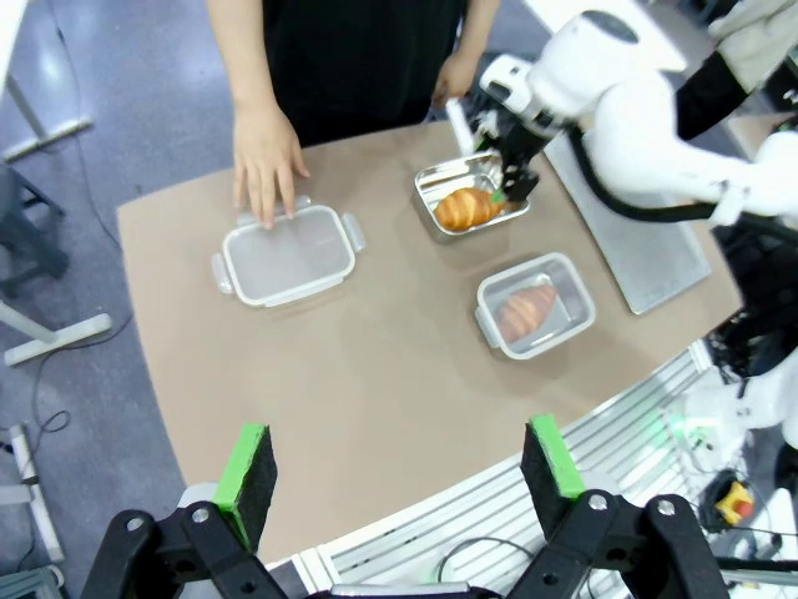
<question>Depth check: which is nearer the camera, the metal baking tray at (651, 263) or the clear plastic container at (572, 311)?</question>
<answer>The clear plastic container.</answer>
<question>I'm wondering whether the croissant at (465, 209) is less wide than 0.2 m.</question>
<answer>Yes.</answer>
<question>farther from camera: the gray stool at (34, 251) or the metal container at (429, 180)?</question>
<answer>The gray stool.</answer>
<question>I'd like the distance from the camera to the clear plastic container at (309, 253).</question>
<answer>0.680 m.</answer>
